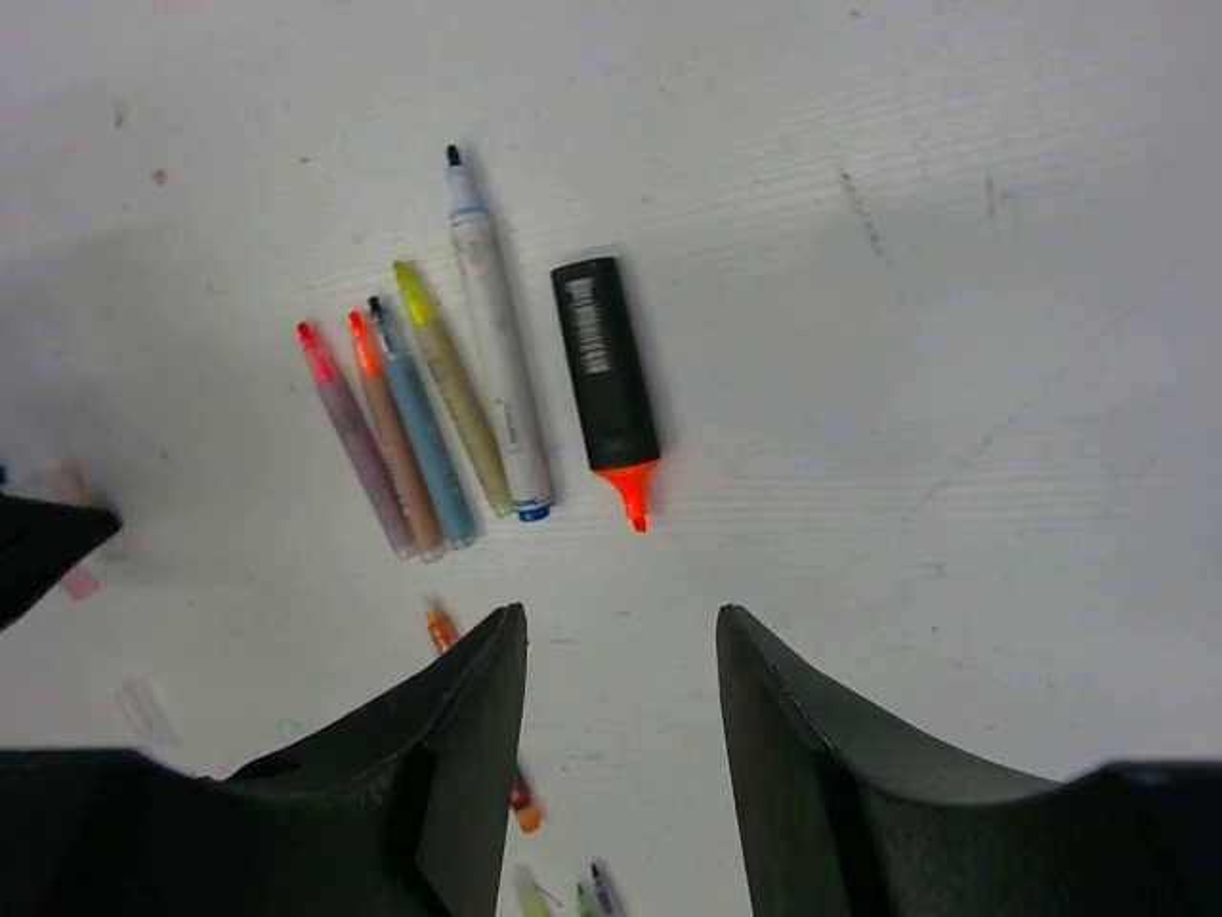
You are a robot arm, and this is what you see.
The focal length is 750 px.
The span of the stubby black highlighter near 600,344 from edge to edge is 2.5 cm.
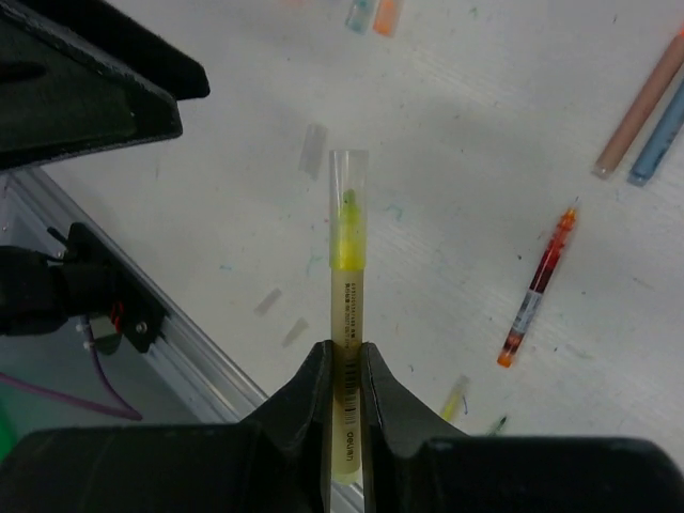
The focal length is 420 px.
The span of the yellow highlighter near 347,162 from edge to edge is 1.0 cm.
